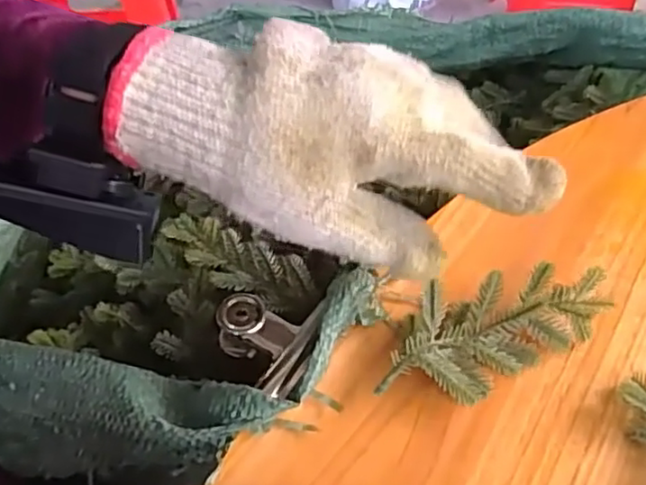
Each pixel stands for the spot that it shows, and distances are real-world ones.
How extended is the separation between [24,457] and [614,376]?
30.2cm

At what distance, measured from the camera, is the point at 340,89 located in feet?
0.778

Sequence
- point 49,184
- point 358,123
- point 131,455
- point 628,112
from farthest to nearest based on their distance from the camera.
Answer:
1. point 628,112
2. point 131,455
3. point 49,184
4. point 358,123

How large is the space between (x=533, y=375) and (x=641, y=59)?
39.8 cm

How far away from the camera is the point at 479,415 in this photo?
0.278 m

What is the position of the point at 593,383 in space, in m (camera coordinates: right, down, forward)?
(0.126, 0.066, 0.290)

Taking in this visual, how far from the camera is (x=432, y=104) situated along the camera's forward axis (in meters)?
0.251

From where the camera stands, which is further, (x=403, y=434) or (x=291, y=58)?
(x=403, y=434)

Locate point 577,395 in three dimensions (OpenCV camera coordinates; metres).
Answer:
(0.117, 0.070, 0.286)

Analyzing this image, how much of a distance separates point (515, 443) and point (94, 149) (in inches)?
8.43

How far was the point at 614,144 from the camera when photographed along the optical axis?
403 mm

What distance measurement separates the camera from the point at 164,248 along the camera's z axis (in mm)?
466

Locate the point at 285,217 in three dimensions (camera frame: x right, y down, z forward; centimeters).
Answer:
(-1.5, -1.0, 25.0)

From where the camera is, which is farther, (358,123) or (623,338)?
(623,338)

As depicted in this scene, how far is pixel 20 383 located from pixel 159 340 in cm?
8.4

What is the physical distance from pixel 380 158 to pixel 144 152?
3.59 inches

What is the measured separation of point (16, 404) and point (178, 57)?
0.713 ft

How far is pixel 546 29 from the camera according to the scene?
0.576 meters

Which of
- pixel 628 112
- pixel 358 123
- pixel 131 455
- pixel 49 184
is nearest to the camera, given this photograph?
pixel 358 123

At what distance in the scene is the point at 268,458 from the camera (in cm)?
26.4

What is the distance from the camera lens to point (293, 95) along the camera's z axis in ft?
0.776

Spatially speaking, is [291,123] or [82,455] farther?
[82,455]

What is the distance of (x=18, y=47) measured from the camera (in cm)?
25.9
